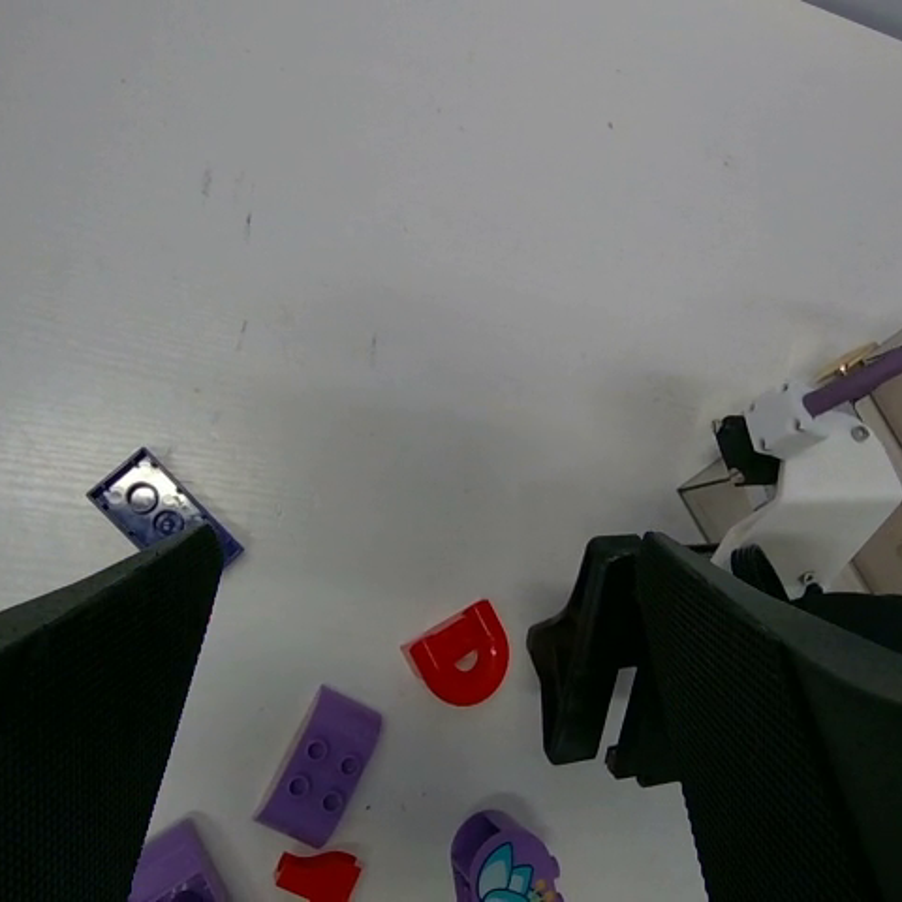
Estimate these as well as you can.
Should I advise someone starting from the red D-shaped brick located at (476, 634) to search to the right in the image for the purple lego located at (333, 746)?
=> No.
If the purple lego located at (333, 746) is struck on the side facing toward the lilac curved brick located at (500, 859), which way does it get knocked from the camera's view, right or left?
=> Left.
